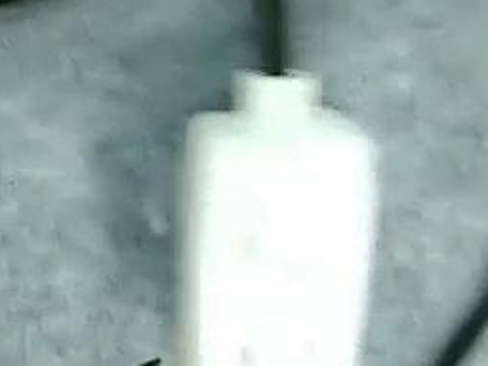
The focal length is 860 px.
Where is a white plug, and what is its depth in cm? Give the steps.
Pixel: (279, 214)
Opposite edges: (182, 238), (374, 238)
Size in the image = 374 - 182 = 192 px
Actual size ≈ 3.3 cm
Depth = focal length · actual size / size in the image = 860 · 3.3 / 192 = 14.8 cm
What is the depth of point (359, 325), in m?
0.156
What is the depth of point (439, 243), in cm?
16.1
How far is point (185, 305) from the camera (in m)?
0.158
